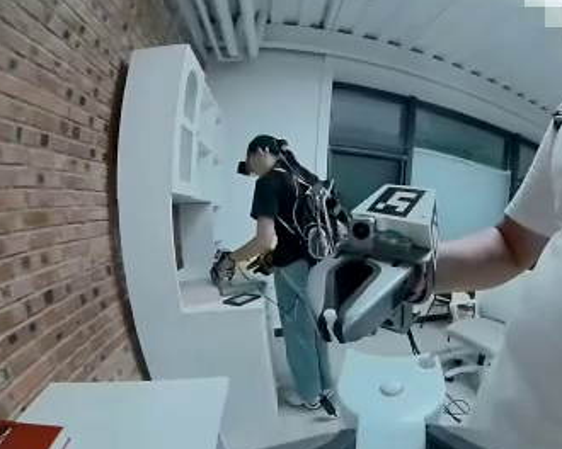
The surface at (310, 147) is at a depth of 2.4 m.
The distance between the camera and the surface at (275, 87) comes out to 2.4 m.
In camera coordinates, the surface at (530, 133) has a depth of 2.4 m.
Looking through the camera, the surface at (423, 235) is about 0.2 m away.
Comparing the surface at (324, 138) and the surface at (223, 390), the more distant object is the surface at (324, 138).
The vector from the surface at (530, 133) to the surface at (324, 138) has a length of 2.8 m.
The straight-line distance between the surface at (310, 147) and the surface at (223, 390) is 2.2 m.
